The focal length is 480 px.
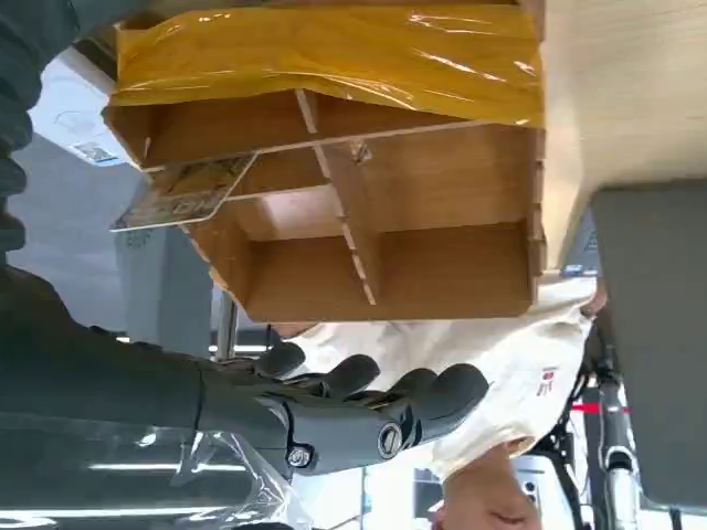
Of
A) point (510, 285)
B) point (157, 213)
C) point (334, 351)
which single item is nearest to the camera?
point (157, 213)

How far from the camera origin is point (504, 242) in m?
0.300

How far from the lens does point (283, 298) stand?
325 millimetres

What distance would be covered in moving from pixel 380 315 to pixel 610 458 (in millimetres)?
1630

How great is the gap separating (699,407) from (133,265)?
3.977ft

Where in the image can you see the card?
[173,199]

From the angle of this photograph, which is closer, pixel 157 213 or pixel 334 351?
pixel 157 213

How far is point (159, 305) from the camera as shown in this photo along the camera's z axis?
3.736 feet

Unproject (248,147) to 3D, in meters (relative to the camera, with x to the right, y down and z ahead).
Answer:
(-0.049, -0.055, 0.222)

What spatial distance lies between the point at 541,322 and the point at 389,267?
1.899 ft

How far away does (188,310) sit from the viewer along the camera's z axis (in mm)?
1202

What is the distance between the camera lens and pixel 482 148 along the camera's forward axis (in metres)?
0.259

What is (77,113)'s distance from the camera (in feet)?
0.925

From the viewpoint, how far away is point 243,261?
0.332m

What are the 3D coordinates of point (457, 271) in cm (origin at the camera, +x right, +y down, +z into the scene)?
(6.5, 0.4, 30.0)

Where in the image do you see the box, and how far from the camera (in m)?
[392,236], 0.320 m

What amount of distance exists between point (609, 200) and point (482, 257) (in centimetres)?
17.5

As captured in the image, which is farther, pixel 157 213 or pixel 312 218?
pixel 312 218

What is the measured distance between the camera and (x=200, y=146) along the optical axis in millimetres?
232
